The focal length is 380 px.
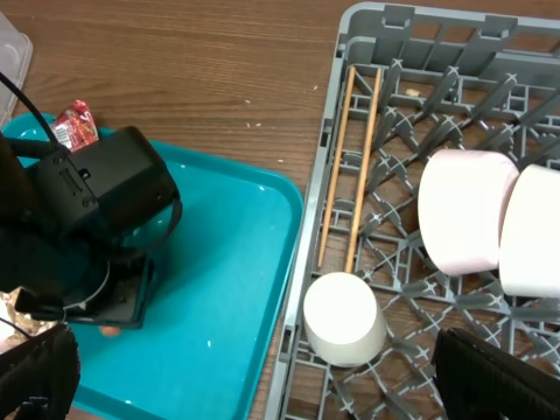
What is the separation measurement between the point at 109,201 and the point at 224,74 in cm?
31.9

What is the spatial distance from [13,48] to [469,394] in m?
0.61

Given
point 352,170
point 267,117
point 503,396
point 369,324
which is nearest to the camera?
point 503,396

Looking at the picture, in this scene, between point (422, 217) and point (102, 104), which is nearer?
point (422, 217)

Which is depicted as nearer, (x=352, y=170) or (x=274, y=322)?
(x=274, y=322)

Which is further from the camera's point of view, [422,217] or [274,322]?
[274,322]

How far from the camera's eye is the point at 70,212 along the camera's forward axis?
0.21 m

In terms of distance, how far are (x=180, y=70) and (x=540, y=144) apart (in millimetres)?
439

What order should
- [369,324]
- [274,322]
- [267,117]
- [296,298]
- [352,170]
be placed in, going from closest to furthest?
[369,324] → [296,298] → [274,322] → [352,170] → [267,117]

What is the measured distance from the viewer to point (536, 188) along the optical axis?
0.31 meters

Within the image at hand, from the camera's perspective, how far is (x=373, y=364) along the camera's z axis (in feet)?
1.29

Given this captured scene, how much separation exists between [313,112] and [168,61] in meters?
0.21

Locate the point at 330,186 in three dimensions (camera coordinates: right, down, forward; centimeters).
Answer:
(5.6, -2.7, 42.4)

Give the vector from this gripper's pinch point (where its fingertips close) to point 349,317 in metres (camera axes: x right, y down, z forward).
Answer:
(0.060, 0.050, 0.204)

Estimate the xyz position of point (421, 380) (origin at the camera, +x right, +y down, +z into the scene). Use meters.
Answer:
(0.138, 0.167, 0.377)

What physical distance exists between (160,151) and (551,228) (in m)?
0.40

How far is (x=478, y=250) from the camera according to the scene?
31.7 cm

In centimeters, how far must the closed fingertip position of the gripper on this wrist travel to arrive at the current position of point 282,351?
24.5

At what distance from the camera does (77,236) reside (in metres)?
0.23

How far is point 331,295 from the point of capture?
30.8 centimetres

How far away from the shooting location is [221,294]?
0.42 metres

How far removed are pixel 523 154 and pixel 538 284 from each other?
0.17 metres

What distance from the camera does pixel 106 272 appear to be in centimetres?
28.5

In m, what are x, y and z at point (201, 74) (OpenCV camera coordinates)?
(-0.105, -0.180, 0.495)

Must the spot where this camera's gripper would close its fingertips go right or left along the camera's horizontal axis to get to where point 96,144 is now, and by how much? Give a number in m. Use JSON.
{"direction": "left", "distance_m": 0.111}

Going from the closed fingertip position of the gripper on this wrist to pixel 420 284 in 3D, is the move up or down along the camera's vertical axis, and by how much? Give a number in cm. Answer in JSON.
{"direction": "down", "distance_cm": 3.1}

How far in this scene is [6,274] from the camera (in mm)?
178
